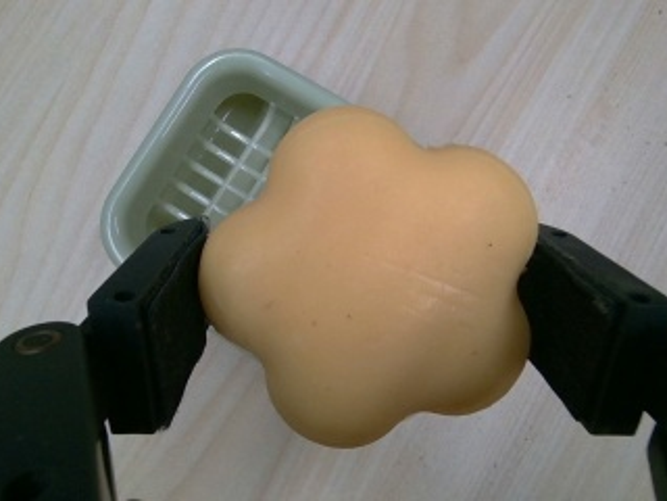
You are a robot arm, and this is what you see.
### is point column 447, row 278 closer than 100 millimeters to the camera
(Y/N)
Y

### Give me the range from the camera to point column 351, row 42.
approximately 181 millimeters

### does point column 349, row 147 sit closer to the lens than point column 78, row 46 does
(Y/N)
Y

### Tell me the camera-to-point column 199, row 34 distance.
approximately 181 millimeters

